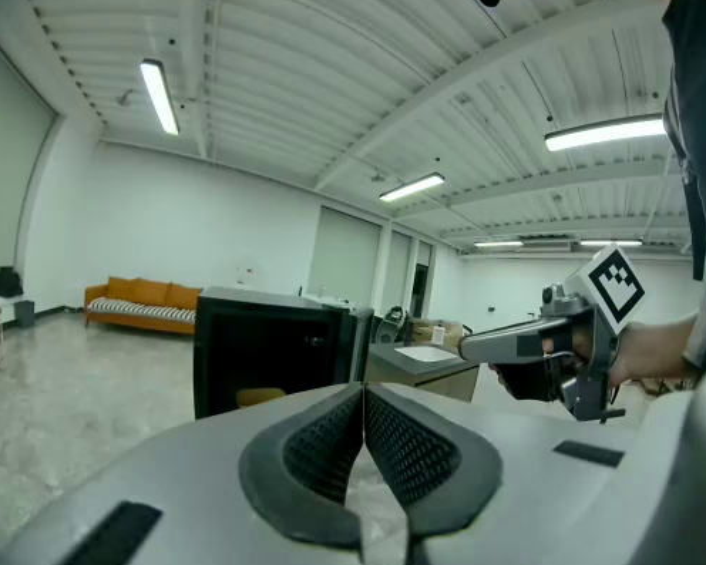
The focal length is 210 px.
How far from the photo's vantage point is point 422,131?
215.0 centimetres

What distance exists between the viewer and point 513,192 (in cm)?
265.4

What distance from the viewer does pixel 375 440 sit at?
0.311 feet

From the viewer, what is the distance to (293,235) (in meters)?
3.864

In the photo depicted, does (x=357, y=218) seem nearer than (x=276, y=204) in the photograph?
No

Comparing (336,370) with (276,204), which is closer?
(336,370)

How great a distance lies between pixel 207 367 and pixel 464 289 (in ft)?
21.062

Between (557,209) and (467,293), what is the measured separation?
10.790ft

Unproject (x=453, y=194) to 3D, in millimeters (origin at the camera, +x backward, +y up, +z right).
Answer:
(-3553, 1626, 1838)

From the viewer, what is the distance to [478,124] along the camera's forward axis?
179.1 centimetres

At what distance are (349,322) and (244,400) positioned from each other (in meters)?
0.440

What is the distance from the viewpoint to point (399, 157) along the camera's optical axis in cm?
275.3

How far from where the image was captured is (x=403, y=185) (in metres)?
2.978

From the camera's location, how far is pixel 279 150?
116.07 inches

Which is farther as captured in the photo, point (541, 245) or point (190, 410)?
point (541, 245)

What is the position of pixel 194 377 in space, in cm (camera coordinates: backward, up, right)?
(-41.5, -22.1, -36.7)

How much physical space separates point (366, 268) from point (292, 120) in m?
3.234
